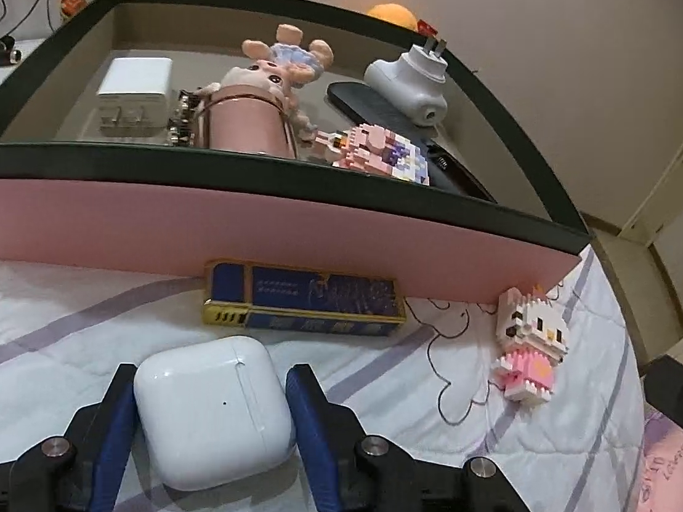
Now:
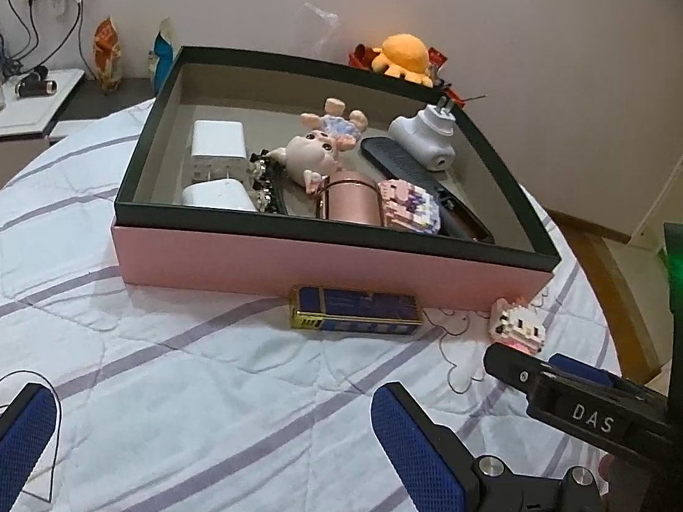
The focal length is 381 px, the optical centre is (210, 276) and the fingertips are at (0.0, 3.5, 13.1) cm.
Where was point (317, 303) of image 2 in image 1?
[239, 287]
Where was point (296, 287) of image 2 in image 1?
[211, 263]
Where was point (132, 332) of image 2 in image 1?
out of view
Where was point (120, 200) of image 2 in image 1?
out of view
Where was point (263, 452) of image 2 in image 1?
out of view
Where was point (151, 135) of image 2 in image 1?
[42, 72]
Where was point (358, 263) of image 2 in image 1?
[306, 228]
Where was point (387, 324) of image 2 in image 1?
[351, 322]
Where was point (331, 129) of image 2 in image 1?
[283, 59]
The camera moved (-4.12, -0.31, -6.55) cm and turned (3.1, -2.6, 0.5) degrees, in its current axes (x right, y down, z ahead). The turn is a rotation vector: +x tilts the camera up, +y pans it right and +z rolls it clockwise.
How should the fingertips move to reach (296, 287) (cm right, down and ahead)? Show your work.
Same point in image 1: (211, 263)
Lens distortion: small
Without the rotation = (211, 263) rotated by (-3.1, 2.6, -0.5) degrees = (228, 284)
Parallax in x = 228 − 296 = -68 px
Pixels from centre = 228 − 210 = 18 px
Depth = (focal length × move right − pixels from centre × move ahead) ÷ parallax = (381 × (-4.12) − 18 × (-6.55)) ÷ (-68) = (-1569.72 − (-117.9)) ÷ (-68) = -1451.82 ÷ (-68) = 21.4 cm
Right of the camera = (x − centre x) × depth ÷ focal length = (296 − 210) × 21.4 ÷ 381 = 4.8 cm
Down from the camera = (y − centre y) × depth ÷ focal length = (287 − 276) × 21.4 ÷ 381 = 0.6 cm
Offset = (right, down, depth) − fingertips = (4.8, 0.6, 21.4) − (0.0, 3.5, 13.1) = (4.8, -2.9, 8.3) cm
Is that point where the fingertips would close? no
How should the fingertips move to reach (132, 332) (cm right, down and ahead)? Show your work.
Same point in image 1: out of view, so can't triangulate
Estimated depth ≈ 19.5 cm
Right of the camera = (x − centre x) × depth ÷ focal length = (132 − 210) × 19.5 ÷ 381 = -4.0 cm
Down from the camera = (y − centre y) × depth ÷ focal length = (332 − 276) × 19.5 ÷ 381 = 2.9 cm
Offset = (right, down, depth) − fingertips = (-4.0, 2.9, 19.5) − (0.0, 3.5, 13.1) = (-4.0, -0.6, 6.4) cm
Is that point where the fingertips would close? no
